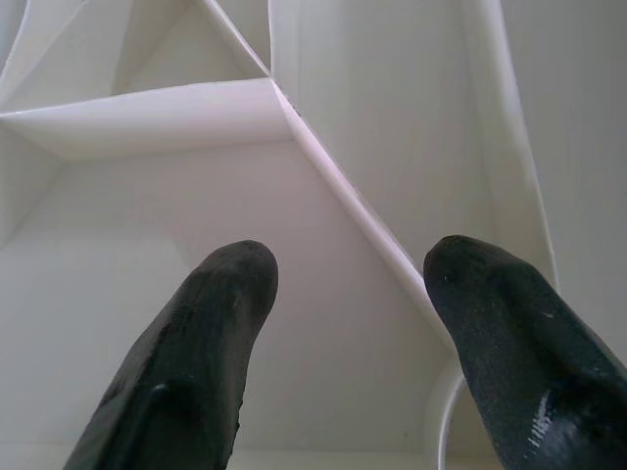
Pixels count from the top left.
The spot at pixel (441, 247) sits 0.096 m from the camera.
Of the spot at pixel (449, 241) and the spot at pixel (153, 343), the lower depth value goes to the spot at pixel (153, 343).
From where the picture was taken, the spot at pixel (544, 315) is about 0.062 m away.
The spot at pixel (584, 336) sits 0.062 m from the camera.
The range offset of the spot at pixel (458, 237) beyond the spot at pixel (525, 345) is 0.035 m.
